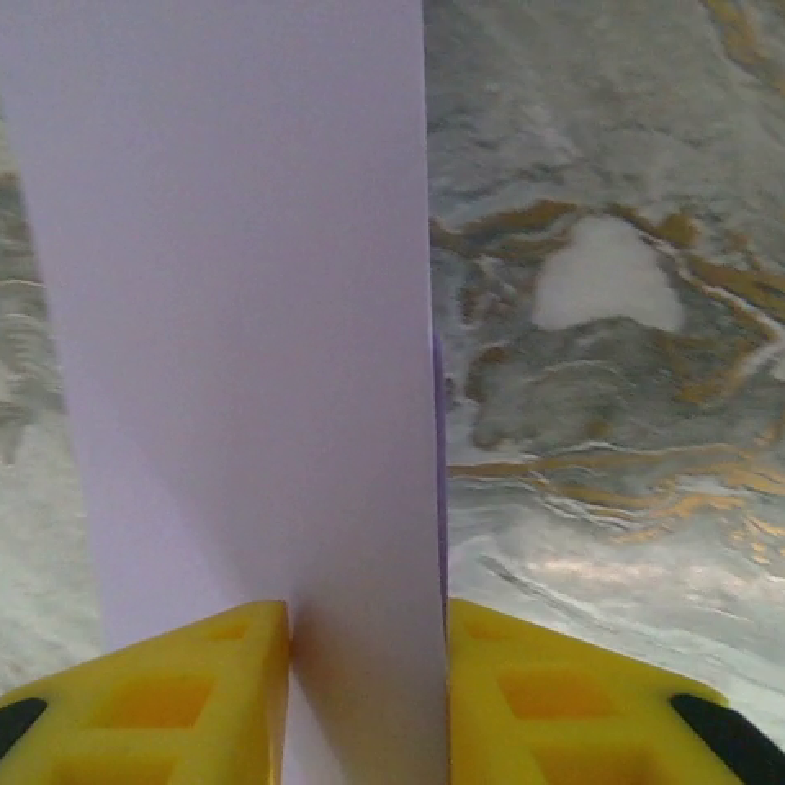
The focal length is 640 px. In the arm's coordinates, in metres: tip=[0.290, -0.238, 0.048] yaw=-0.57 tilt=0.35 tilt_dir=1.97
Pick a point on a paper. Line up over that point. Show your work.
Paper: pixel (221, 156)
Spot straight below the gripper: (352, 634)
Offset right in the image ≈ -0.033 m
Offset up in the image ≈ 0.069 m
Image right, in the arm's axes = (cos(yaw), sin(yaw)) = (cos(-0.57), sin(-0.57)) = (0.842, -0.540)
Image up, in the arm's axes = (-sin(yaw), cos(yaw)) = (0.540, 0.842)
Move = offset right · image right + offset up · image up = -0.033 · (0.842, -0.540) + 0.069 · (0.540, 0.842) = (0.009, 0.076) m
New position = tip + move = (0.290, -0.238) + (0.009, 0.076) = (0.299, -0.162) m
Length of the move = √(0.009² + 0.076²) = 0.077 m
Lined up before the move (within 0.02 m)? 0.077 ≥ 0.02, so no
